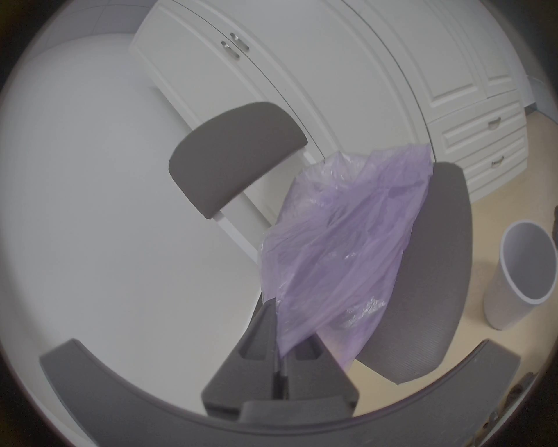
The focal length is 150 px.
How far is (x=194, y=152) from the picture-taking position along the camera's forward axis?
0.989 ft

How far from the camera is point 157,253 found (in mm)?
498

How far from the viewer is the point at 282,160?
1.342 ft

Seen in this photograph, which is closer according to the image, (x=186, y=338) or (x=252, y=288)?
(x=186, y=338)

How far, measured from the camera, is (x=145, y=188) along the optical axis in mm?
525

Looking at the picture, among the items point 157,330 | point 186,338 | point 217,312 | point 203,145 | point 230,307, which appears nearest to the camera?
point 203,145

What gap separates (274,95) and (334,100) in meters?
0.203

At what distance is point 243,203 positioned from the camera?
80.6 centimetres

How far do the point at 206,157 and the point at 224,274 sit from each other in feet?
1.898

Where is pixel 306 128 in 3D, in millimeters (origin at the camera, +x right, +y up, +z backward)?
(96, 338, -474)

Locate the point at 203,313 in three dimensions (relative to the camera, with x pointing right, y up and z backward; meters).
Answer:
(-0.324, -0.382, -0.548)

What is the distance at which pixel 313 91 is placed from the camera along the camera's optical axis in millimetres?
389

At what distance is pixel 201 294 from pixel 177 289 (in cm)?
11.1

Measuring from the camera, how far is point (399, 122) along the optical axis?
0.360 meters

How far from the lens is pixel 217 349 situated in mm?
510

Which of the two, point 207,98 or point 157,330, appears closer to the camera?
point 157,330

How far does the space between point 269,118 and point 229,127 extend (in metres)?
0.123

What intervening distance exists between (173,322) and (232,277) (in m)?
0.358

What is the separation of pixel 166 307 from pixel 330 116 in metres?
0.911

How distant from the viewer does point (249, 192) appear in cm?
70.0

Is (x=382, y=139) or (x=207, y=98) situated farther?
(x=207, y=98)

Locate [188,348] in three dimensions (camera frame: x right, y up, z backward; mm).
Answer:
(-355, -485, -429)

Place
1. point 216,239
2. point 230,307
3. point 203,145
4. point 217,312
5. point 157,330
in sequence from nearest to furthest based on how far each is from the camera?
point 203,145 → point 157,330 → point 217,312 → point 230,307 → point 216,239
